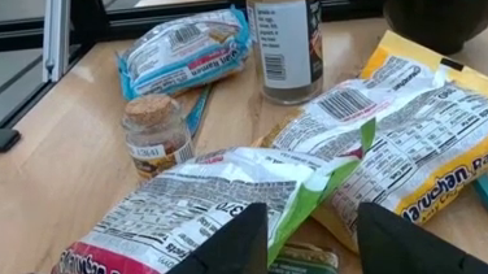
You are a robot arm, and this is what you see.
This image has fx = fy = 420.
Q1. Suppose someone pokes the green-edged snack bag at x=169, y=216 so it slides left in the picture; does it go toward the centre or away from the centre of the frame? Return JSON.
A1. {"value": "away from the centre"}

Q2. Seen from the wrist camera, if a straight sideways move brings the gripper against the yellow ramen packet at x=454, y=118, which side of the yellow ramen packet at x=454, y=118, right or left, stays untouched? Return JSON.
A2. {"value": "right"}

Q3. If the robot was trying to centre the yellow ramen packet at x=454, y=118, did its aim overshoot to the left? Return JSON.
A3. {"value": "yes"}

